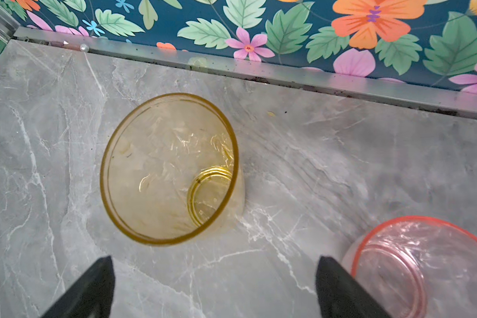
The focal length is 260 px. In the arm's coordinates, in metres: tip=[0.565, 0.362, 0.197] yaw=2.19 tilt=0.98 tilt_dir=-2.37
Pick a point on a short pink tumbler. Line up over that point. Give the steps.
Short pink tumbler: at (451, 291)
Spot straight below the gripper: (251, 271)
Gap right in the image ≈ 0.155 m
Gap up in the image ≈ -0.016 m
Image right, in the arm's axes = (cos(yaw), sin(yaw)) = (cos(2.19), sin(2.19)) = (-0.580, 0.814)
Image up, in the arm's axes = (-sin(yaw), cos(yaw)) = (-0.814, -0.580)
Move = gap right × image right + gap up × image up = 0.155 × (-0.580, 0.814) + (-0.016) × (-0.814, -0.580) = (-0.077, 0.135) m
Goal = tip + move = (0.565, 0.362) + (-0.077, 0.135) = (0.488, 0.497) m
Distance to move = √((-0.077)² + 0.135²) = 0.155 m
Lined up before moving (within 0.02 m)? 0.155 ≥ 0.02, so no
